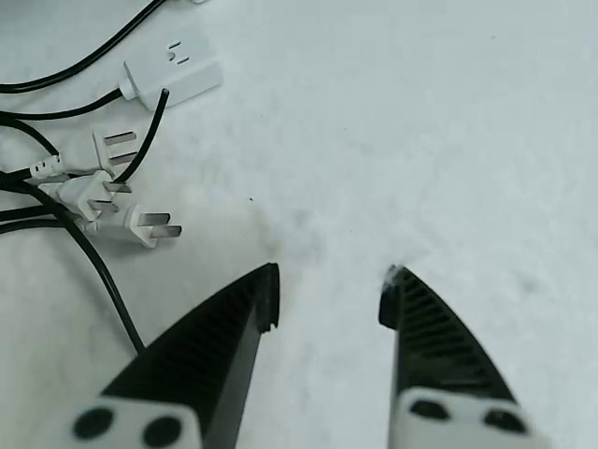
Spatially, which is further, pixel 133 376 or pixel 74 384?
pixel 74 384

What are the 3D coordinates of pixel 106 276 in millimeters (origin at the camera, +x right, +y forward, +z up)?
(-89, 203, -27)

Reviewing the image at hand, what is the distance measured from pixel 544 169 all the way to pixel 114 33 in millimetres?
258

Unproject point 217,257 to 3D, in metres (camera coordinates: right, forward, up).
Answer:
(-0.038, 0.210, -0.019)

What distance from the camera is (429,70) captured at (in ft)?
0.797

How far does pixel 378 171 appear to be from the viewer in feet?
0.730

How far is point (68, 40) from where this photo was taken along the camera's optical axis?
0.261 meters

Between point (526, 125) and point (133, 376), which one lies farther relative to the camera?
point (526, 125)

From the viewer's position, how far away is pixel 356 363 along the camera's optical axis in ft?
0.625

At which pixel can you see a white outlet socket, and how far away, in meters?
[173,70], 0.237 meters

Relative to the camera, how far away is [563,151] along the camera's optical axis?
222 millimetres

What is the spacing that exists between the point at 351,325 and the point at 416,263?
0.143 ft

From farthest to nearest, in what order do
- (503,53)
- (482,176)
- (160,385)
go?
1. (503,53)
2. (482,176)
3. (160,385)

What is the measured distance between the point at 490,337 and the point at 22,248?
23.0 cm

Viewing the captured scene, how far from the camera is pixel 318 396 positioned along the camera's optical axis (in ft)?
0.613

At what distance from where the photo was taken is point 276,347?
0.194 meters

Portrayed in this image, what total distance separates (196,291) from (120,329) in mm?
39

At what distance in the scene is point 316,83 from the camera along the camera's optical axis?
0.797 ft
